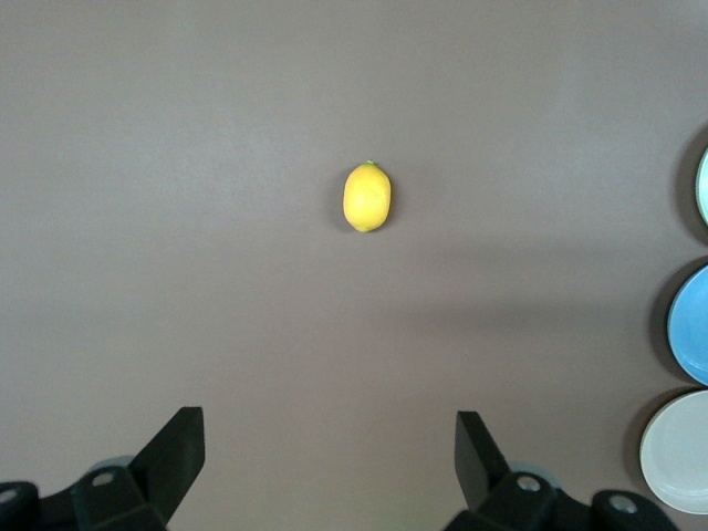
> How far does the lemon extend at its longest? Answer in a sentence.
Taking its longest dimension, the lemon measures about 9 centimeters.
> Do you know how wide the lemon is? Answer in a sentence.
The real-world width of the lemon is close to 6 centimeters.
